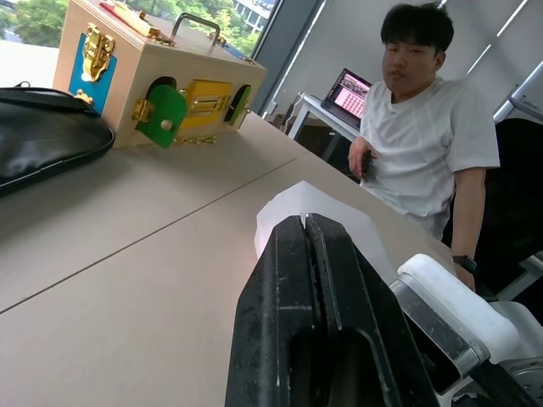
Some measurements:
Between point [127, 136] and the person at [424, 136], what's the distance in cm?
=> 86.1 cm.
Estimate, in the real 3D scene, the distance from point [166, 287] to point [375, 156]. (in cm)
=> 92.1 cm.
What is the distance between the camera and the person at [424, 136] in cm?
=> 98.6 cm.
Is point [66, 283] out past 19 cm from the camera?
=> Yes.
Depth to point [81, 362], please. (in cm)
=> 20.3 cm.
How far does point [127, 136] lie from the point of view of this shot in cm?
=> 41.0 cm.
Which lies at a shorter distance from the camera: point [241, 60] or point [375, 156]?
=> Point [241, 60].
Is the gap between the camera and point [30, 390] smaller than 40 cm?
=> Yes.
